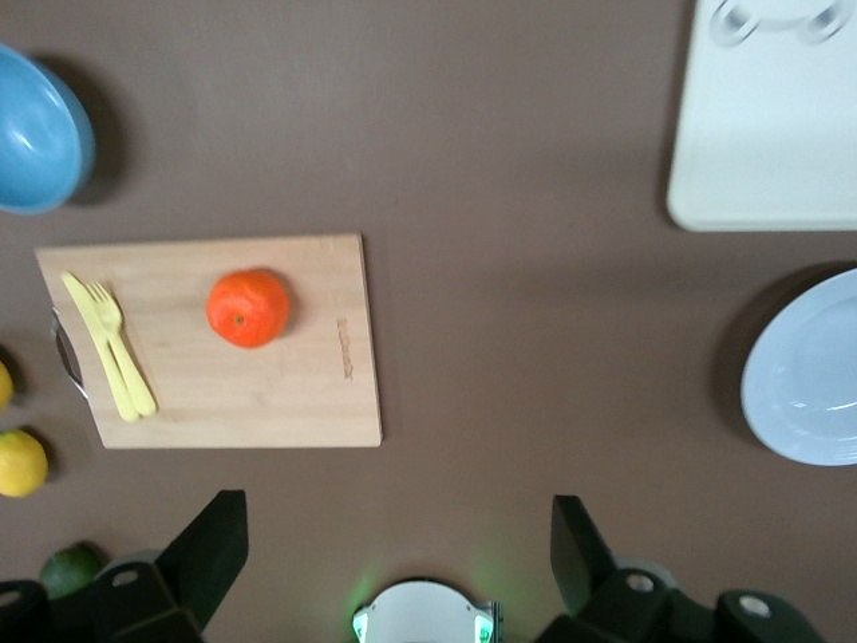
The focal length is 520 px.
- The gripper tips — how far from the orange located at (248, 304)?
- 34.9 cm in a straight line.
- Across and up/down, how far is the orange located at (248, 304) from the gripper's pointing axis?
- Go 15.6 cm to the left and 5.6 cm up.
